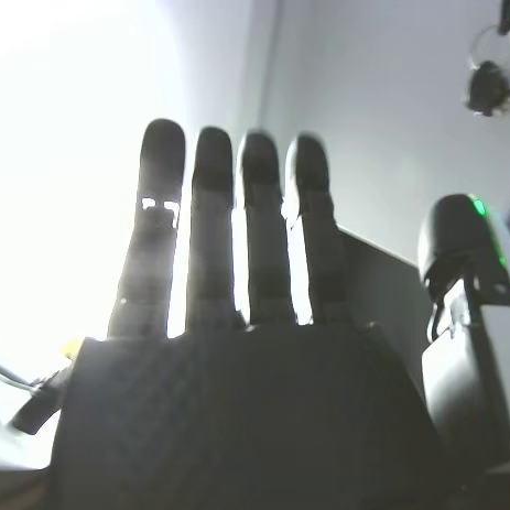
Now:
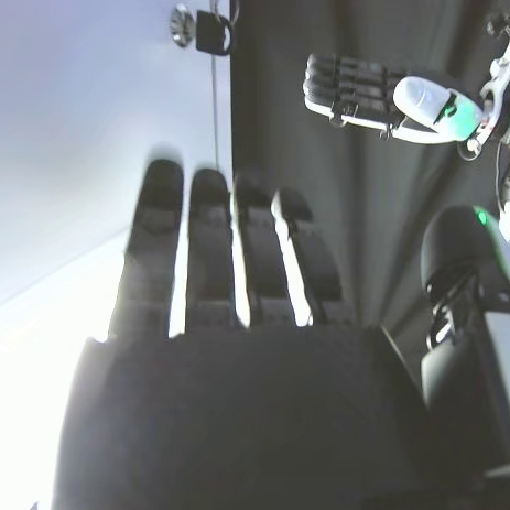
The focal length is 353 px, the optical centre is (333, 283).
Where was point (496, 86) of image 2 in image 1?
out of view
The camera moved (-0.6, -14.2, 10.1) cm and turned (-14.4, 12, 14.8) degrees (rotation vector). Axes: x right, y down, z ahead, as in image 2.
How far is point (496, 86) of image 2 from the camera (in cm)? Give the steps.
In image 1: out of view, so can't triangulate
Depth by eye ≈ 36.0 cm
